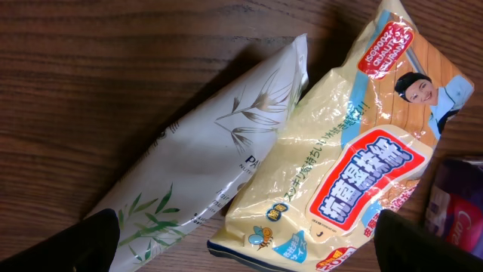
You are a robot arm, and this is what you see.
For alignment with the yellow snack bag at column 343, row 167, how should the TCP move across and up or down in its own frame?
right 7.0 cm, then down 2.1 cm
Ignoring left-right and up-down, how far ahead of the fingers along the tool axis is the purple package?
9.2 cm
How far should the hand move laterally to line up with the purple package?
right 18.6 cm
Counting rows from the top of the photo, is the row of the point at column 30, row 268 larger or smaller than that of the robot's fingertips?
larger
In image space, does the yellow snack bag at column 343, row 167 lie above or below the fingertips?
above
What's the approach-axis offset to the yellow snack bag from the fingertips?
7.3 cm
